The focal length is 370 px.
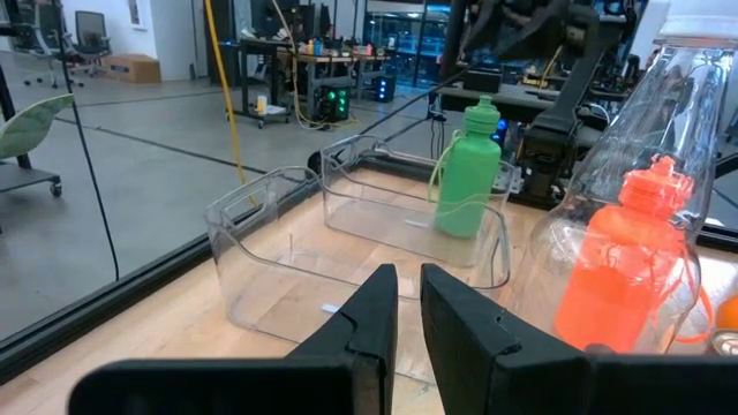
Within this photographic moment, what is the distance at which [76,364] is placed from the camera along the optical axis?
286mm

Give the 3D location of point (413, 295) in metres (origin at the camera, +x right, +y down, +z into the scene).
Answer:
(0.046, 0.093, 0.413)

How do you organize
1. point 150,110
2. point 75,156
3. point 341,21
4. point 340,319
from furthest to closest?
point 341,21, point 150,110, point 75,156, point 340,319

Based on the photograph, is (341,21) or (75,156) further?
(341,21)

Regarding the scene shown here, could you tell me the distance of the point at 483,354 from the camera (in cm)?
6.1

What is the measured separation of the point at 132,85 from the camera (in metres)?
5.357

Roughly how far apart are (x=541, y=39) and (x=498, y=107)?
0.666 metres

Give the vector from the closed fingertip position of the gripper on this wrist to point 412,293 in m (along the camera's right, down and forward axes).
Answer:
(0.035, 0.072, 0.308)

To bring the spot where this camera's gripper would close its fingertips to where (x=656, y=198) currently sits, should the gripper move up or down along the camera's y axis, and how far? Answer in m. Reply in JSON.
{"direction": "up", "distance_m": 0.025}

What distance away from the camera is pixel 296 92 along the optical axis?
4552mm

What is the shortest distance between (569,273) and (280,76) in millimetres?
4833

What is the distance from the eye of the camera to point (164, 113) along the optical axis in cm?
435.5

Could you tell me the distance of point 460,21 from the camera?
111.6cm

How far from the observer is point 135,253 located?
1892mm

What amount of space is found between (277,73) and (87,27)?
315.1 cm

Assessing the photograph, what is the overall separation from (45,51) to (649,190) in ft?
21.044

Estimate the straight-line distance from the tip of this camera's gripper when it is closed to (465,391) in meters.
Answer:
0.042

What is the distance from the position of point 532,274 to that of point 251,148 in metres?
3.620

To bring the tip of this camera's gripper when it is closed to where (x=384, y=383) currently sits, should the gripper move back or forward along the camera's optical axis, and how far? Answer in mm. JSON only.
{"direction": "back", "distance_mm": 48}

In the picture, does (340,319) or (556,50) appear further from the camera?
(556,50)

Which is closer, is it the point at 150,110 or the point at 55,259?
the point at 55,259

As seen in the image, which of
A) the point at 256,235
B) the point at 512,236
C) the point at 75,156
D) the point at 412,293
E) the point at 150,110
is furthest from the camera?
the point at 150,110

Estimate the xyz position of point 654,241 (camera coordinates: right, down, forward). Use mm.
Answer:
(141, 15, 185)

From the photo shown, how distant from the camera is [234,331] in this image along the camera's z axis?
0.336 m

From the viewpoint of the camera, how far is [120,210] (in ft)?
7.442

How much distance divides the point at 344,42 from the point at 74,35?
385.9 centimetres

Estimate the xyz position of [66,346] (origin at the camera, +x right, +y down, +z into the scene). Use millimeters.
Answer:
(-249, 110, 301)
